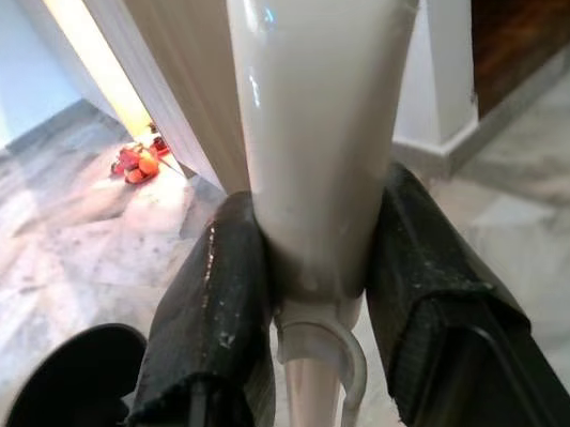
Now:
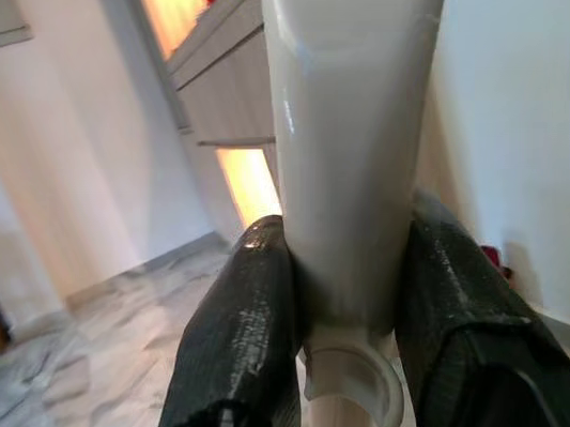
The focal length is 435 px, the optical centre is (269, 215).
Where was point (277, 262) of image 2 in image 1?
on the gripper
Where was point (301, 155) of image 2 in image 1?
moved
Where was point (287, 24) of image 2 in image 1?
moved
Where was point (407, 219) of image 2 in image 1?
on the gripper
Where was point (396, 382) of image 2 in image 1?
on the gripper
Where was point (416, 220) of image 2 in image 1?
on the gripper
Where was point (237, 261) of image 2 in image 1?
on the gripper
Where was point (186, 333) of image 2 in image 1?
on the gripper
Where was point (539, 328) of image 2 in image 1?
on the gripper
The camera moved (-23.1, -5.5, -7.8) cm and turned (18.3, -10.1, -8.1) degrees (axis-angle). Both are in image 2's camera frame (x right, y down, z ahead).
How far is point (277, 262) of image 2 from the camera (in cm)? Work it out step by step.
Same point in image 1: it moves with the camera, so can't triangulate
Depth ≈ 7.0 cm
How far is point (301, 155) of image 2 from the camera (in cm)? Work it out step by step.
Same point in image 1: it moved, so can't triangulate
Depth ≈ 6.6 cm
